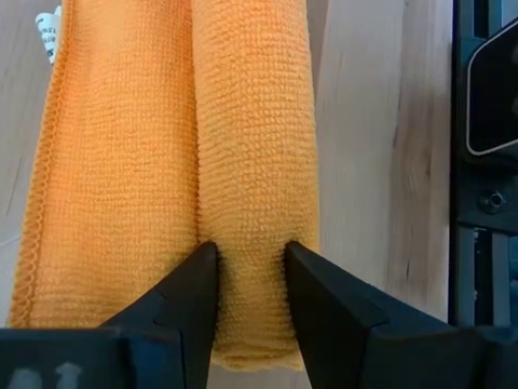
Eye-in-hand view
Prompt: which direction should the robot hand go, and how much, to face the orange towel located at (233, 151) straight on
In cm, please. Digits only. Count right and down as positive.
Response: (-0.5, -3.3)

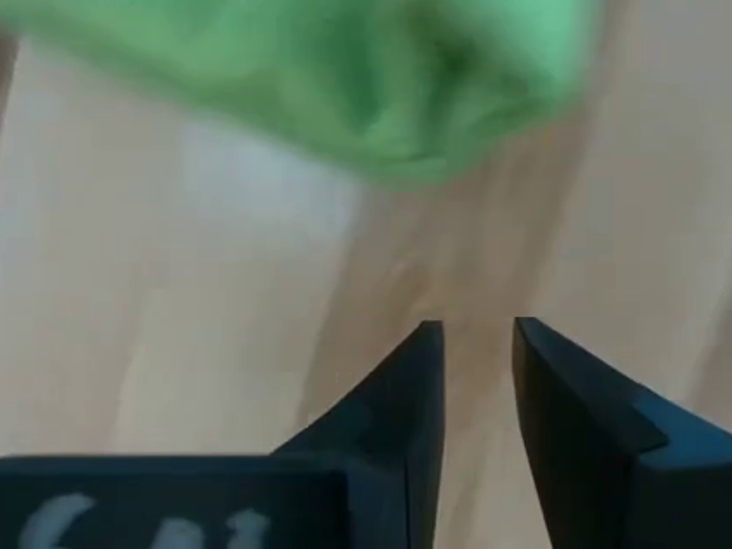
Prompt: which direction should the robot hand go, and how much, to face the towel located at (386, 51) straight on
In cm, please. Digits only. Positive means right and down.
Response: (-1.9, -5.4)

